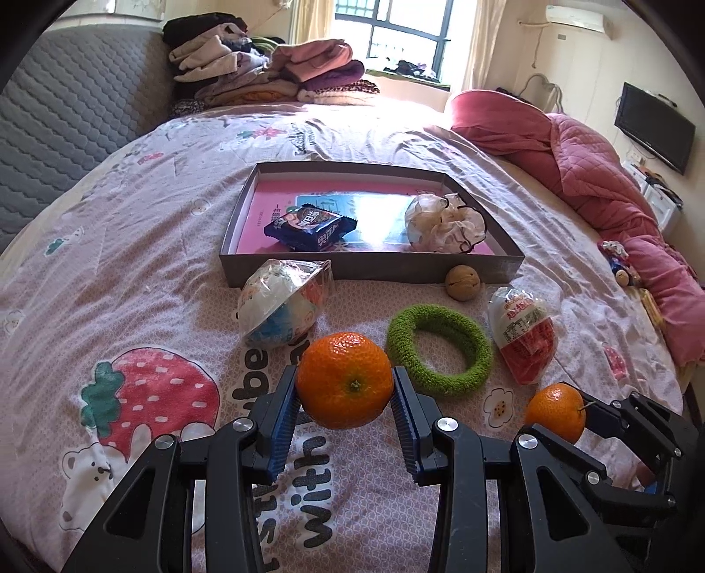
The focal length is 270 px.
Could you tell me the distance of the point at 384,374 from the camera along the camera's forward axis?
0.330 feet

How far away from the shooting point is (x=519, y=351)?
0.542 ft

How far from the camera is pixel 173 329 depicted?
0.176 m

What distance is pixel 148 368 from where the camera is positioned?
0.146m

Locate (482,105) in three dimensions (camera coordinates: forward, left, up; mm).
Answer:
(650, -451, 661)

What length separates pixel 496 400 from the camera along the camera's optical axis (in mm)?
167

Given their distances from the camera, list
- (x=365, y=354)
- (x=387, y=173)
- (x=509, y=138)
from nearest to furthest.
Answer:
(x=365, y=354) < (x=387, y=173) < (x=509, y=138)

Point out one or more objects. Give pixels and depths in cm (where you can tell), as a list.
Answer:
- patterned pink bedsheet (132,282): 20.1 cm
- round orange mandarin (345,380): 9.4 cm
- dark blue biscuit packet (311,227): 23.5 cm
- fuzzy green fabric ring (439,348)
- small brown walnut (461,283): 22.1 cm
- pink floor (273,197): 32.5 cm

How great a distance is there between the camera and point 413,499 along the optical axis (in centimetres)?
12.2

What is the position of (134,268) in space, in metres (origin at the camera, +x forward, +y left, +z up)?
(0.212, 0.218, 0.035)

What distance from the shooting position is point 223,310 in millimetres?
198

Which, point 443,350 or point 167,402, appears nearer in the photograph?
point 167,402

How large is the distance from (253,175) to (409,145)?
41.4cm

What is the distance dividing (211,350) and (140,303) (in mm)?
96

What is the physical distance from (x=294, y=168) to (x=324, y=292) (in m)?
0.260

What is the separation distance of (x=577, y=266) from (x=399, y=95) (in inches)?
110.11

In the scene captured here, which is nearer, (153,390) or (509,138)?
(153,390)

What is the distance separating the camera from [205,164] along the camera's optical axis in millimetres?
382
